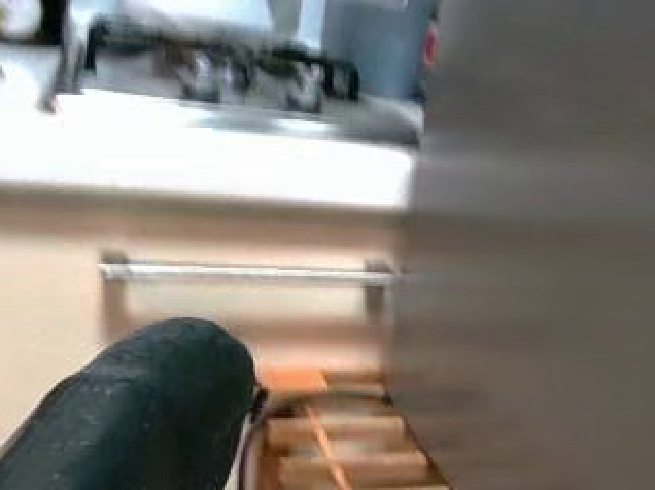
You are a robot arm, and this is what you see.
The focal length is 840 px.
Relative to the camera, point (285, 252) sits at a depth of 0.61 m.
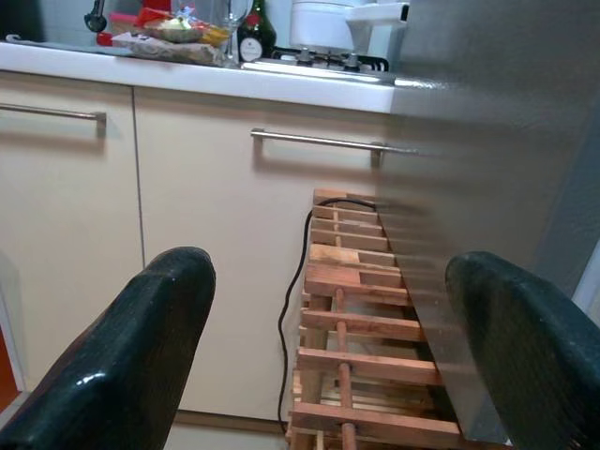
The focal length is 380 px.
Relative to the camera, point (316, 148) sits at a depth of 0.59 m.
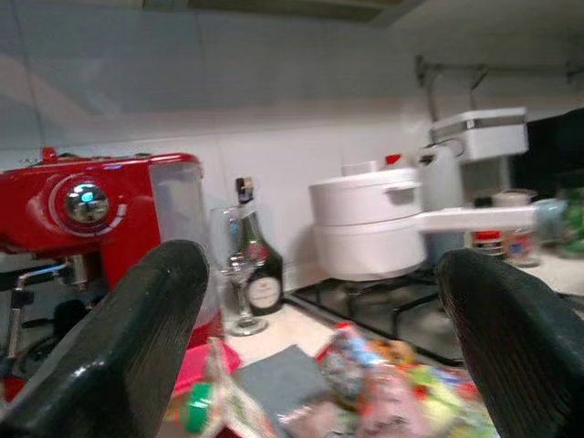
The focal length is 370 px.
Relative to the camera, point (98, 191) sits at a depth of 0.43 m.
